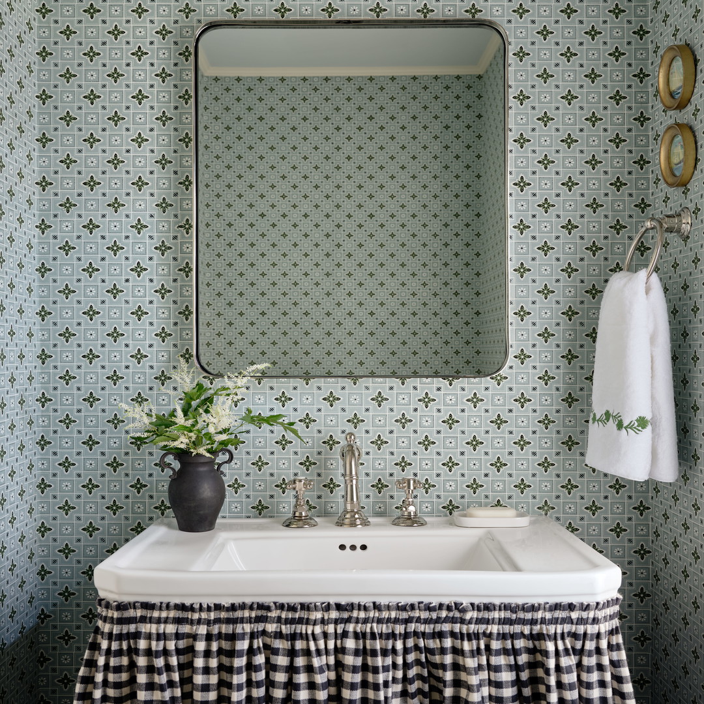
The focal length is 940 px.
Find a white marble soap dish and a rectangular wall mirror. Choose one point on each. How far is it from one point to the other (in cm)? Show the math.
White marble soap dish: at (491, 517), depth ≈ 166.6 cm
Rectangular wall mirror: at (352, 198), depth ≈ 174.7 cm
Offset in the image plane ≈ 62.8 cm
Depth offset = 174.7 - 166.6 = 8.1 cm
Total distance = sqrt(offset in the image plane^2 + depth offset^2) = sqrt(62.8^2 + 8.1^2) = 63.3 cm
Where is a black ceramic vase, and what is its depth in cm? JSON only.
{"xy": [195, 490], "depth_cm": 160.4}
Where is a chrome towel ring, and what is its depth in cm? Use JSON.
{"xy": [661, 228], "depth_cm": 161.5}
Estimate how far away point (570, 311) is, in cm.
175.7
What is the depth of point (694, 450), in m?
1.584
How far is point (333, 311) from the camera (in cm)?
174.2
